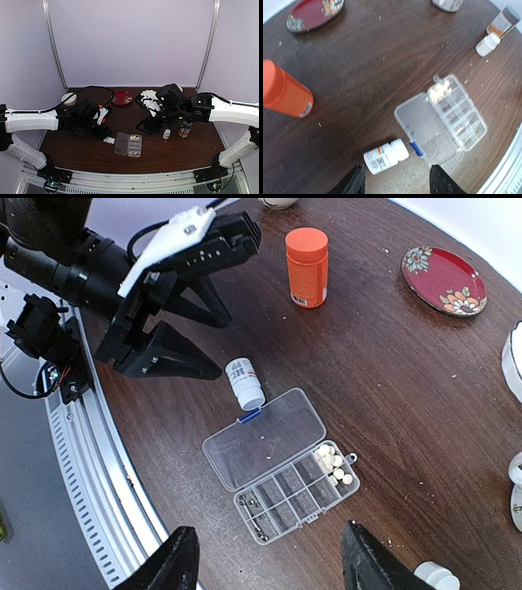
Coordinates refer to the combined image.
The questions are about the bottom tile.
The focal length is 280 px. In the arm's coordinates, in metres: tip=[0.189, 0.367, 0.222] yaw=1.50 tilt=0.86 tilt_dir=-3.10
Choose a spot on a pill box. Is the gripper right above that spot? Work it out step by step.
Pill box: at (281, 468)
Spot straight below the gripper: (295, 522)
Error right in the picture ≈ -0.012 m
Error up in the picture ≈ 0.061 m
Picture right, in the arm's axes = (cos(yaw), sin(yaw)) = (cos(1.50), sin(1.50)) = (0.071, 0.997)
Picture up, in the arm's axes = (-sin(yaw), cos(yaw)) = (-0.997, 0.071)
Move = error right × picture right + error up × picture up = -0.012 × (0.071, 0.997) + 0.061 × (-0.997, 0.071) = (-0.062, -0.008) m
Target = tip + move = (0.189, 0.367) + (-0.062, -0.008) = (0.127, 0.359) m
Distance to move = √((-0.062)² + (-0.008)²) = 0.063 m
Lined up (within 0.02 m)? 0.063 ≥ 0.02, so no
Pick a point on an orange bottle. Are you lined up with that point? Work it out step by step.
Orange bottle: at (307, 267)
Spot straight below the gripper: (295, 522)
Error right in the picture ≈ 0.035 m
Error up in the picture ≈ 0.277 m
Picture right, in the arm's axes = (cos(yaw), sin(yaw)) = (cos(1.50), sin(1.50)) = (0.071, 0.997)
Picture up, in the arm's axes = (-sin(yaw), cos(yaw)) = (-0.997, 0.071)
Move = error right × picture right + error up × picture up = 0.035 × (0.071, 0.997) + 0.277 × (-0.997, 0.071) = (-0.274, 0.055) m
Target = tip + move = (0.189, 0.367) + (-0.274, 0.055) = (-0.085, 0.422) m
Distance to move = √((-0.274)² + 0.055²) = 0.279 m
Lined up (within 0.02 m)? 0.279 ≥ 0.02, so no
